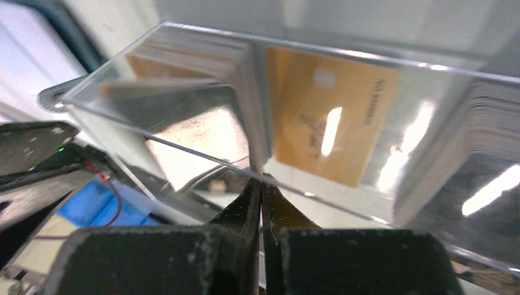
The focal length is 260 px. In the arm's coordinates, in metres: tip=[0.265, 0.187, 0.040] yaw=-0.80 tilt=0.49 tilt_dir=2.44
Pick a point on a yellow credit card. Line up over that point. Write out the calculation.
Yellow credit card: at (333, 92)
Going straight down, the gripper lands at: (281, 146)
Offset right in the image ≈ 0.022 m
Offset up in the image ≈ 0.053 m
Image right, in the arm's axes = (cos(yaw), sin(yaw)) = (cos(-0.80), sin(-0.80)) = (0.697, -0.717)
Image up, in the arm's axes = (-sin(yaw), cos(yaw)) = (0.717, 0.697)
Move = offset right × image right + offset up × image up = 0.022 × (0.697, -0.717) + 0.053 × (0.717, 0.697) = (0.053, 0.021) m
Target = tip + move = (0.265, 0.187) + (0.053, 0.021) = (0.318, 0.208) m
Distance to move = √(0.053² + 0.021²) = 0.057 m
Lined up to begin with (within 0.02 m)? 0.057 ≥ 0.02, so no
